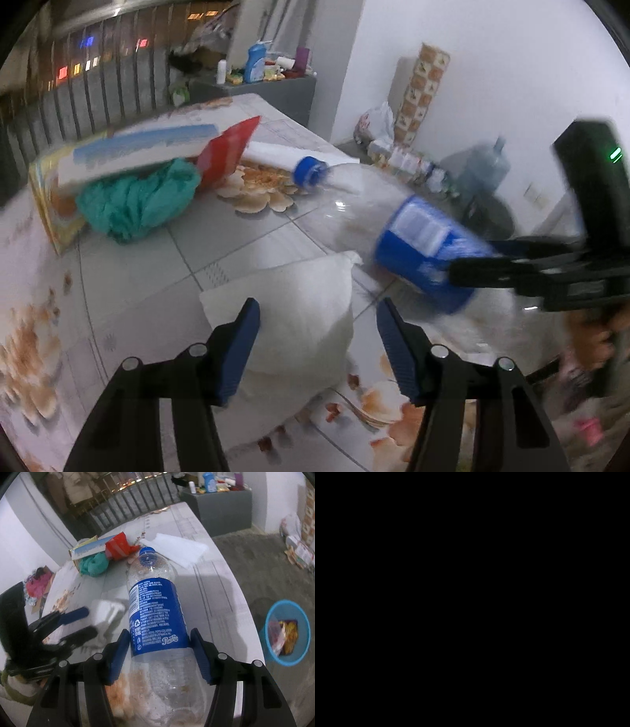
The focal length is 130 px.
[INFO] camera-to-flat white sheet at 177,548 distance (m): 0.247
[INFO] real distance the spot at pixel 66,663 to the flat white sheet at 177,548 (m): 0.259
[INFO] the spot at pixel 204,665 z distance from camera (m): 0.074
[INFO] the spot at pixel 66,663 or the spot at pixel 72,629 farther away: spot at pixel 72,629
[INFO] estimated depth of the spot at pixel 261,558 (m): 0.652
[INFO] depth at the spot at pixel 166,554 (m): 0.246
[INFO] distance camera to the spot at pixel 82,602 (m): 0.277
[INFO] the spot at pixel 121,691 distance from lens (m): 0.132
